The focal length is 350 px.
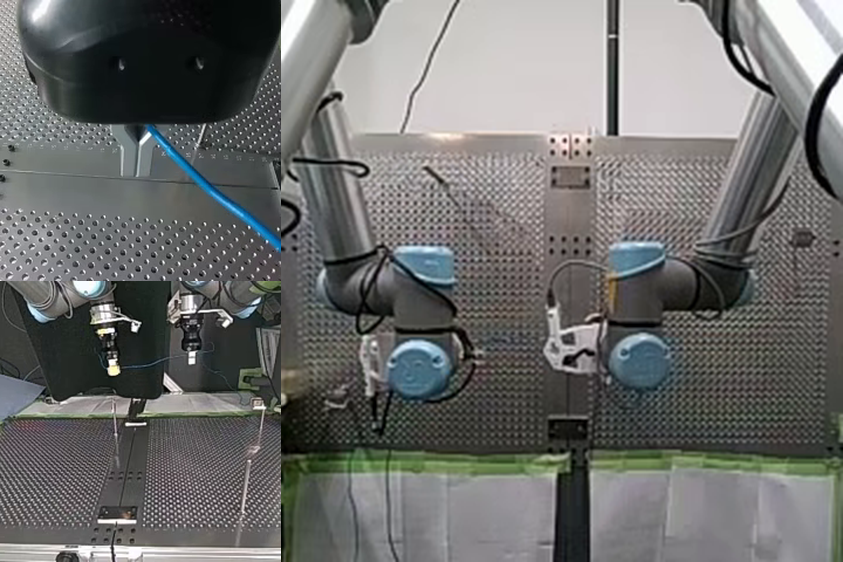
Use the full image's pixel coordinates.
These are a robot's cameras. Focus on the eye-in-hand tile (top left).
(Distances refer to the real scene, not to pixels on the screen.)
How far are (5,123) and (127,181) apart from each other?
0.786 ft

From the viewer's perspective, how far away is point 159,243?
18.62 inches

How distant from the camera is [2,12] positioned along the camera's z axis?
83.6cm

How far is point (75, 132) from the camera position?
596 millimetres

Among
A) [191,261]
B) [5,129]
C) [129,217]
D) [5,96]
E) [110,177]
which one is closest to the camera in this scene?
[191,261]

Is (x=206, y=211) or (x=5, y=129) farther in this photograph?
(x=5, y=129)

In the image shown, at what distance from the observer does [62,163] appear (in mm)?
549

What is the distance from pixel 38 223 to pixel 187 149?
26.6 cm

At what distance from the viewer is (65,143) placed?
0.579 meters

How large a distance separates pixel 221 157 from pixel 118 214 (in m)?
0.199

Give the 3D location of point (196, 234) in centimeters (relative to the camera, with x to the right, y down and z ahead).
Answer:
(7.5, 12.8, 48.8)

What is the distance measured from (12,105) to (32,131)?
7.7 cm

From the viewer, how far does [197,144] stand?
0.597 metres

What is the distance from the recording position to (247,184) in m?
0.554

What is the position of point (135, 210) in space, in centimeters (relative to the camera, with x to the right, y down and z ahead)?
(-0.7, 9.9, 50.5)

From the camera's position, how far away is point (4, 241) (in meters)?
0.454

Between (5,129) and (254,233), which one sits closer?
(254,233)
